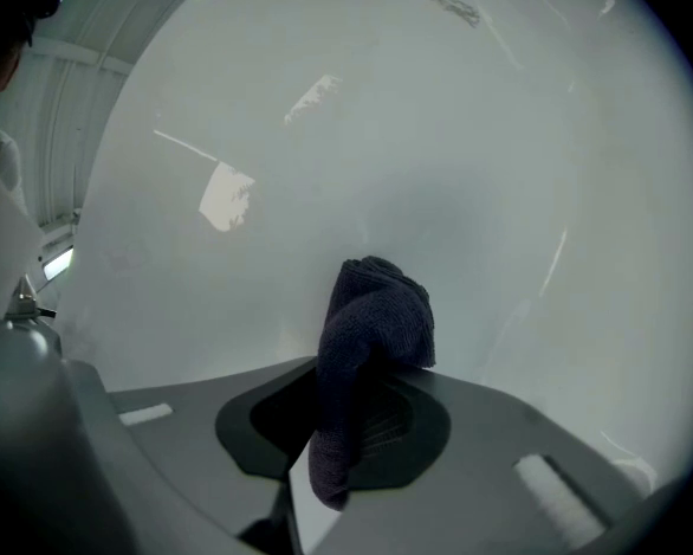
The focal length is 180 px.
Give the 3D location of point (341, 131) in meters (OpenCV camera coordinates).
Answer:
(-0.003, -0.114, 0.117)

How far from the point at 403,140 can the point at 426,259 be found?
0.102m

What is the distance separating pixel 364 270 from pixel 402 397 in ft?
0.212

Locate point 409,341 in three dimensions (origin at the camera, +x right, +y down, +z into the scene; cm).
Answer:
(3.5, 3.5, 9.4)

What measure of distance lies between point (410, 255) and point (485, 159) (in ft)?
0.400

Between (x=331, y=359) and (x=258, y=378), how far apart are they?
35 mm

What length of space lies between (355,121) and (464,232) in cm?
13.4

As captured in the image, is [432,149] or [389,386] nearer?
[389,386]

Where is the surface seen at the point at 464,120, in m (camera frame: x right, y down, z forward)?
(0.111, -0.144, 0.115)

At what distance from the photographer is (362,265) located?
103mm

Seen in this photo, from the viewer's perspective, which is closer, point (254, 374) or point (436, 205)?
point (254, 374)

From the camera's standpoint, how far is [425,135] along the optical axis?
119 millimetres

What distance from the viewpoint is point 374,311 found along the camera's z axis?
89 mm

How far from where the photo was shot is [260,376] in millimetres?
69

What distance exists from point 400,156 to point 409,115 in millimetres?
42

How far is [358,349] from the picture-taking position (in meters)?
0.085

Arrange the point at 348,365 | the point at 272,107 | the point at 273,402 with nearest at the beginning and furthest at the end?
the point at 273,402, the point at 348,365, the point at 272,107

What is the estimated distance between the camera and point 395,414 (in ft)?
0.215

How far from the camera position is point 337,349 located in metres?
0.085

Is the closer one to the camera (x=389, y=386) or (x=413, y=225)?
(x=389, y=386)

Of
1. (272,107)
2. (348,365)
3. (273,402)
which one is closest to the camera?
(273,402)

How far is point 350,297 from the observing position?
100 mm

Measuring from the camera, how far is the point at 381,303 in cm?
9.1
